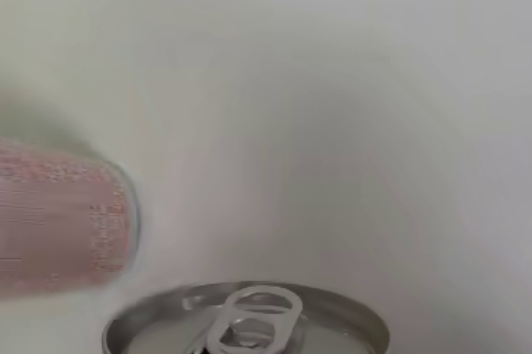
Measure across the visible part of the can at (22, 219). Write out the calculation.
True span ~ 4.5 cm
Edges: (22, 144), (22, 294)
Span in pixels = 294 - 144 = 150 px
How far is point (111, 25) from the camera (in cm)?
22.3
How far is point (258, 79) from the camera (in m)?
0.199
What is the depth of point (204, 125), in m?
0.206
